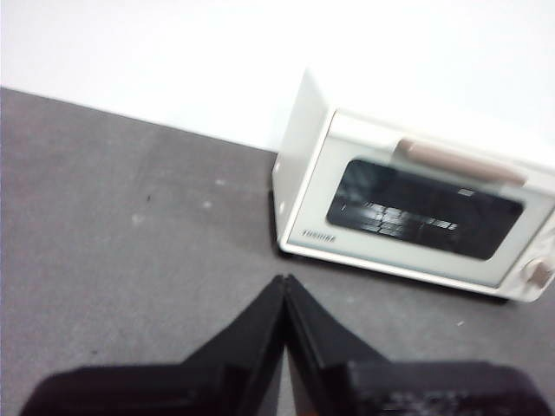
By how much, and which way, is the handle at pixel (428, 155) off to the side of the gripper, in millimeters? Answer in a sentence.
The side-to-side move that centers the gripper on the handle at pixel (428, 155) is 137 millimeters right.
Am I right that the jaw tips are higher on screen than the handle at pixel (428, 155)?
No.
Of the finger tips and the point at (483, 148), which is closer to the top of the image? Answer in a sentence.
The point at (483, 148) is nearer the top of the image than the finger tips.
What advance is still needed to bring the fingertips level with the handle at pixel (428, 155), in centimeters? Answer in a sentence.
The approach depth from the fingertips to the handle at pixel (428, 155) is about 27 centimeters.
